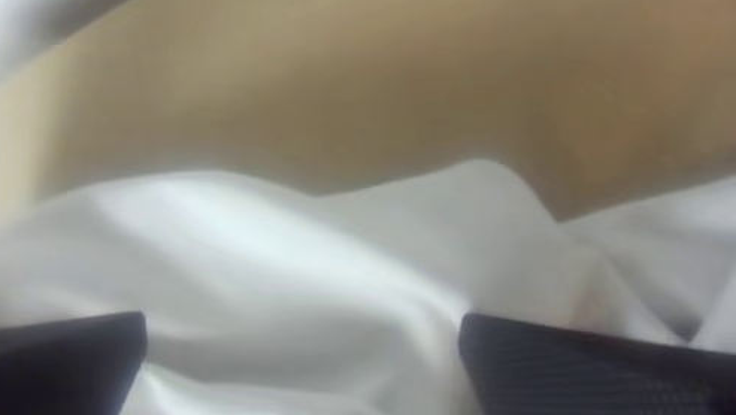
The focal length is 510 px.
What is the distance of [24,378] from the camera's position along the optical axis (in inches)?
2.29

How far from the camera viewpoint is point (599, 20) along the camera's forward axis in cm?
15.2

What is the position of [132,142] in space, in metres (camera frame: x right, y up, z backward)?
(-0.120, 0.033, -0.241)

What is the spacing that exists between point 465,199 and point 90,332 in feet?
0.367

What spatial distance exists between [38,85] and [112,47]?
9.1 centimetres

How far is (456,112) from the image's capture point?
0.172m

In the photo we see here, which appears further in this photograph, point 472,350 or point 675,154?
point 675,154

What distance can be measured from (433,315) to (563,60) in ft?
0.303

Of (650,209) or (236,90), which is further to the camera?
(236,90)

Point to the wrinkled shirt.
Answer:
(306,272)

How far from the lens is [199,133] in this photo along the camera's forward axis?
0.724ft

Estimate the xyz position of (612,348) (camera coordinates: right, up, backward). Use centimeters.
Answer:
(3.6, -2.1, -6.7)

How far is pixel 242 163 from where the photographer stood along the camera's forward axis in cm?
20.7

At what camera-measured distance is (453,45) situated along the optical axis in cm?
17.4

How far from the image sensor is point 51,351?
6.5cm

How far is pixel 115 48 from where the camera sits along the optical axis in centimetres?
25.8

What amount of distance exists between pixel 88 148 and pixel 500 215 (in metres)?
0.228
